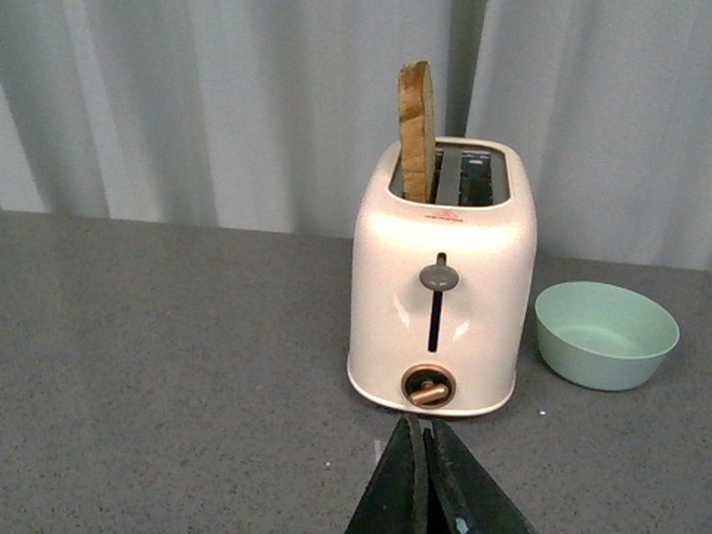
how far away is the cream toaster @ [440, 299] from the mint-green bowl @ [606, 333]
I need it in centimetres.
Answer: Around 25.9 centimetres, point to point.
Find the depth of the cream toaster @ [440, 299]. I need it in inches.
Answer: It's roughly 14.7 inches from the lens.
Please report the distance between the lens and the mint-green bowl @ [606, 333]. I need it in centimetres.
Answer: Approximately 55.8 centimetres.
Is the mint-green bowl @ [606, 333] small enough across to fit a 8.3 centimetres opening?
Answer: No.
